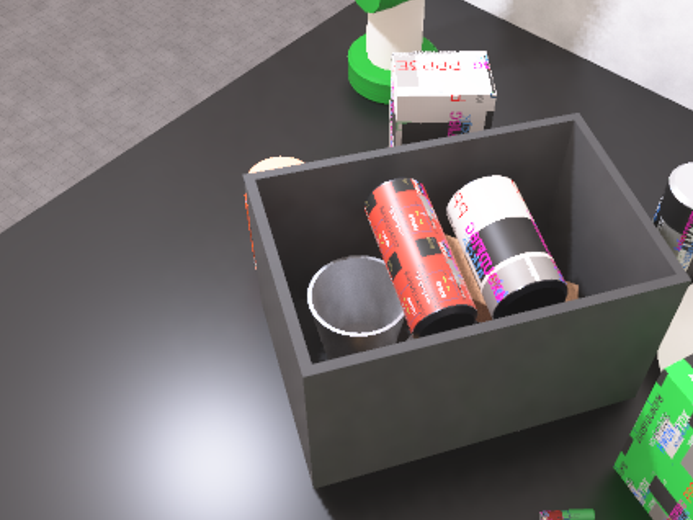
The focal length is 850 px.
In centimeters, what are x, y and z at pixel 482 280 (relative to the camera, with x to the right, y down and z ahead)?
(11.2, 1.6, 68.8)

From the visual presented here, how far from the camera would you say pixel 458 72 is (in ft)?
2.593

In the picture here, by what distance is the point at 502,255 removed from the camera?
0.676 metres

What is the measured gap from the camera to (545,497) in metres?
0.691

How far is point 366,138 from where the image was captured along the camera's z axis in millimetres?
978

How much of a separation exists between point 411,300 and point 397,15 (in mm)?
426

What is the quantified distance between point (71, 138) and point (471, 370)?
199.0 cm

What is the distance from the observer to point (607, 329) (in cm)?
64.1

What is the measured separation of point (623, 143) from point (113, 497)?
26.11 inches

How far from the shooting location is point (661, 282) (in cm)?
62.1

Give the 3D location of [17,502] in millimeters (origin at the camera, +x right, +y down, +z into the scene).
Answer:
(-259, 193, 702)

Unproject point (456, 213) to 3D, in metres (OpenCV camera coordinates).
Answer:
(0.095, -0.040, 0.724)

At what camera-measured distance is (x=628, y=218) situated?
2.234 feet

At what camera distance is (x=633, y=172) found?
94.1cm

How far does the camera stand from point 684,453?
60.1 cm
